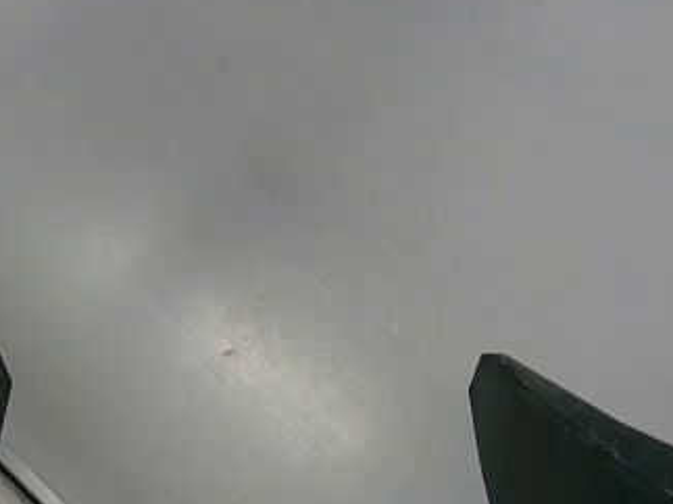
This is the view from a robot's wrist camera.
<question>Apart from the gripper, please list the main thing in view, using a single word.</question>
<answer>Surface</answer>
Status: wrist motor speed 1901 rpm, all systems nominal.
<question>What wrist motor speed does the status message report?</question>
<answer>1901 rpm</answer>
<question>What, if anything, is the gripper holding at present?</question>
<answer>Nothing at all</answer>
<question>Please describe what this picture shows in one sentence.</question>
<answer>The picture shows a smooth grey surface with faint marks and patches of reflected light, with dark gripper fingers visible at the lower edges.</answer>
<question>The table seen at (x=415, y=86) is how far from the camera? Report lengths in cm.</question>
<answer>Somewhere near 46.4 centimetres.</answer>
